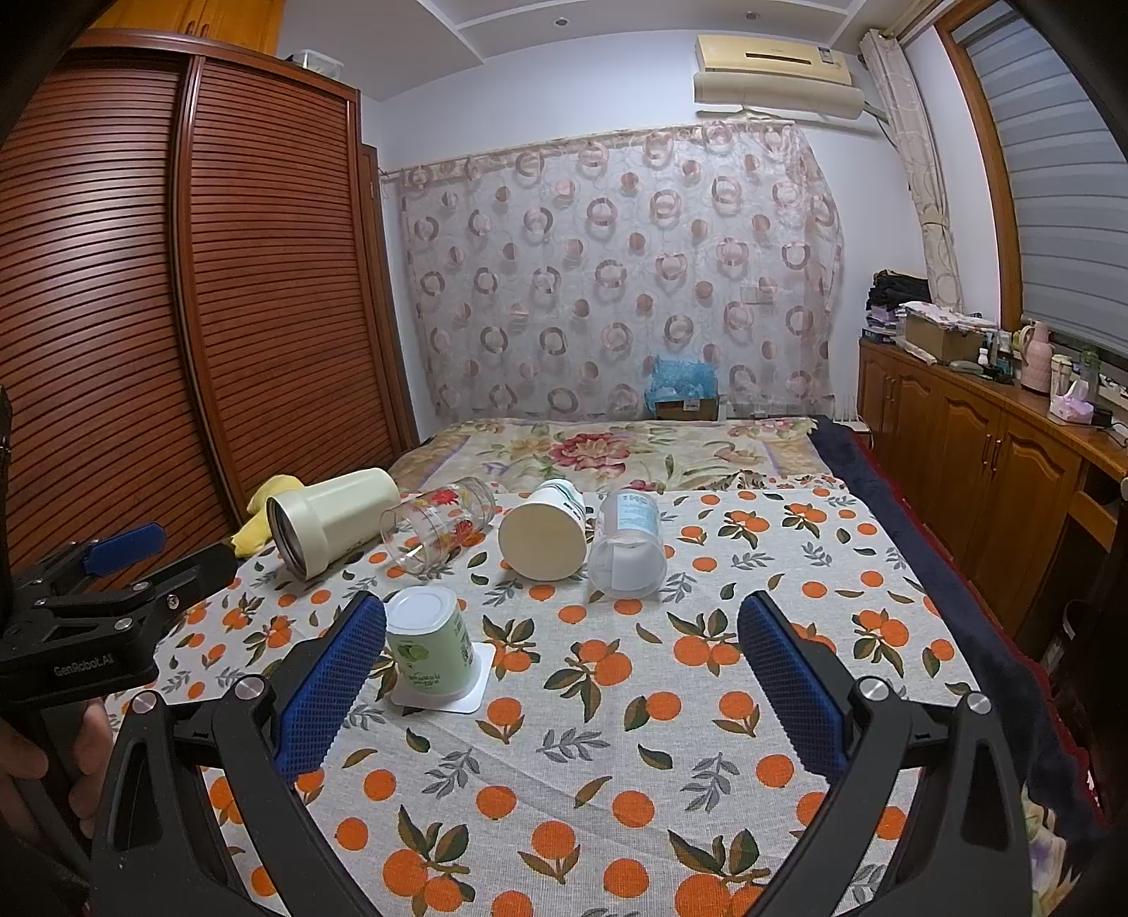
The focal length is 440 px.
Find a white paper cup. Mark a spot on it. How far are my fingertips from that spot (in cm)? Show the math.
Where the fingertips would meet: at (565, 596), depth ≈ 12.9 cm
White paper cup: at (542, 539), depth ≈ 34.3 cm
Forward = object depth - fingertip depth = 34.3 - 12.9 = 21.4 cm
Right of the fingertips ≈ -1.6 cm
Down from the fingertips ≈ 1.4 cm
Straight-line distance = sqrt(forward^2 + right^2 + down^2) = sqrt(21.4^2 + (-1.6)^2 + 1.4^2) = 21.5 cm
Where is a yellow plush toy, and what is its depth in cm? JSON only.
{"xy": [252, 536], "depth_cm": 59.0}
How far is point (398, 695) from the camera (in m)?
0.249
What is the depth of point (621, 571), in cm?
31.1
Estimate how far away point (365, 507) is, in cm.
41.2
